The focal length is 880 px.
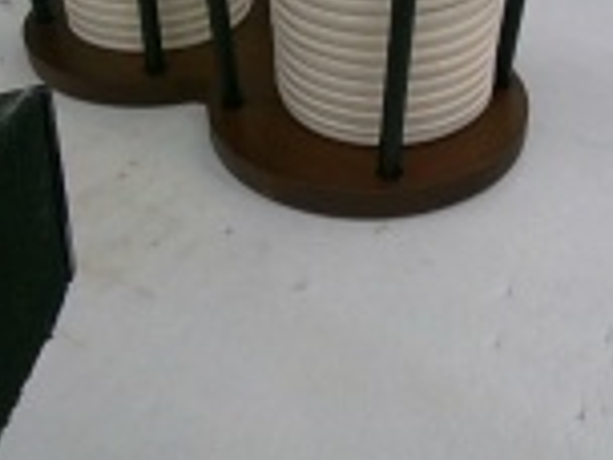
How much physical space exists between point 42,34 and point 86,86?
0.040 metres

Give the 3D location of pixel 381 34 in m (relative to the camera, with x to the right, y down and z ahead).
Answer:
(0.021, -0.054, 0.240)

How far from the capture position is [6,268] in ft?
0.316

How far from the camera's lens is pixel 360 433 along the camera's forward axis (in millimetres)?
200

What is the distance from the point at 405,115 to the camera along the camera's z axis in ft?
0.794

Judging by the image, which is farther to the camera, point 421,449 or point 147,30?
point 147,30

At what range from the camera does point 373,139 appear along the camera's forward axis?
0.263 metres

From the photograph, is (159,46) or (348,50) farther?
(159,46)

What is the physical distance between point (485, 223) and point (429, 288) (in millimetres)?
33

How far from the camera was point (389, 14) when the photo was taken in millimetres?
236

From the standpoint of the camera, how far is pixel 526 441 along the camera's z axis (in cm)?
19.6

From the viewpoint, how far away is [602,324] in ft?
0.727

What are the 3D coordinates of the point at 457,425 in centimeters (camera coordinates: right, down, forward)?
(3.4, 4.4, 20.0)

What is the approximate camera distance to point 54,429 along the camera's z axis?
8.04 inches

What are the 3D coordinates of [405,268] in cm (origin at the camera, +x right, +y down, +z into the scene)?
(2.7, 1.0, 24.0)

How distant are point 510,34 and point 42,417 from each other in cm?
18.1

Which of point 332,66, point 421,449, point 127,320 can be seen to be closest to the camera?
point 421,449

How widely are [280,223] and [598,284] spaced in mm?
90

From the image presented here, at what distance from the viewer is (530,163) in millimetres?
276

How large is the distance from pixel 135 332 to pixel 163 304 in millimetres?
12

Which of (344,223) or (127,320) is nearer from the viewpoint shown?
(127,320)

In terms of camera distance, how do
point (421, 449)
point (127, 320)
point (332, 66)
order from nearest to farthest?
1. point (421, 449)
2. point (127, 320)
3. point (332, 66)

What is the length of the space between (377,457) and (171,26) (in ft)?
0.589
